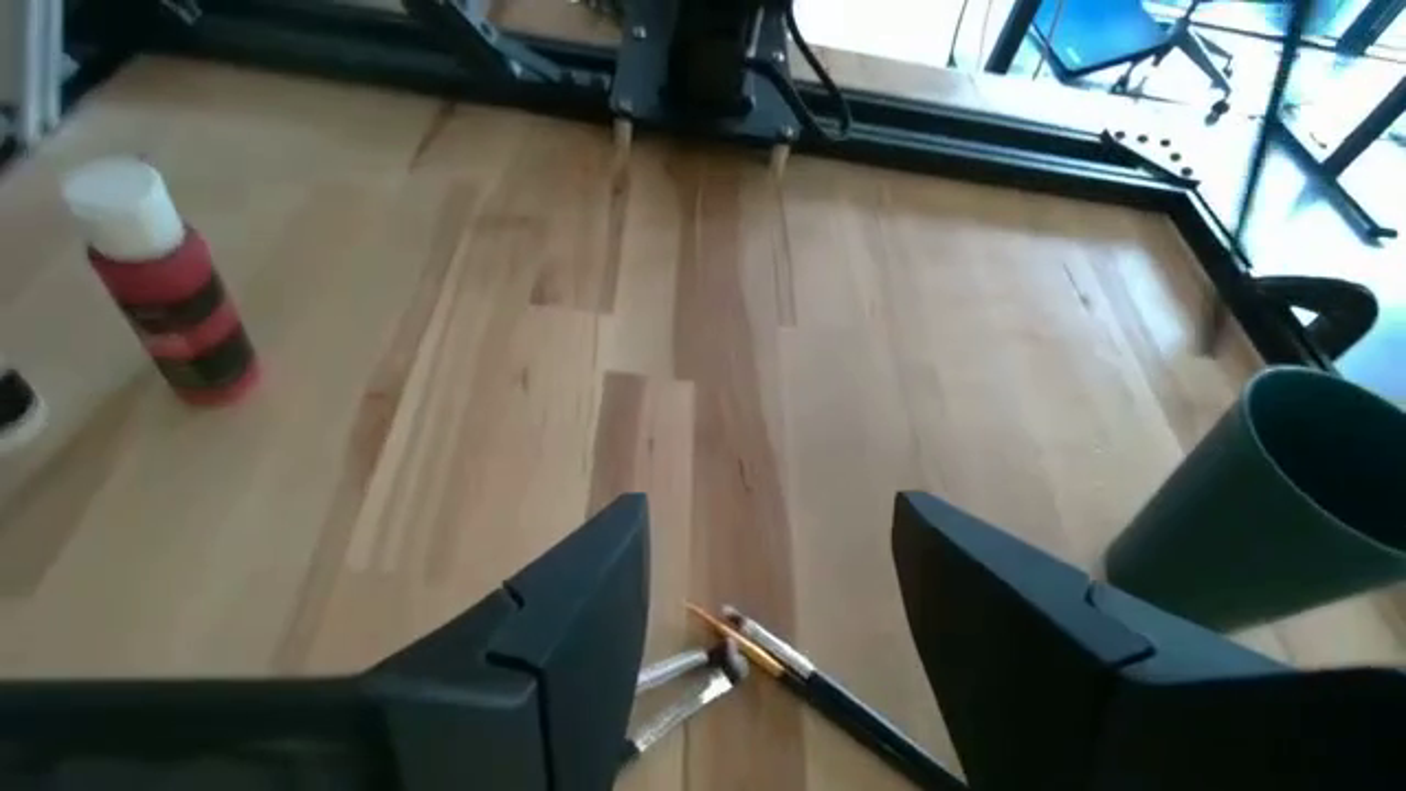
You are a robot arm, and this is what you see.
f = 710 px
[INFO] camera range to the red bottle at (148, 253) (m): 0.241
[INFO] the red bottle at (148, 253) overall length (m): 0.099
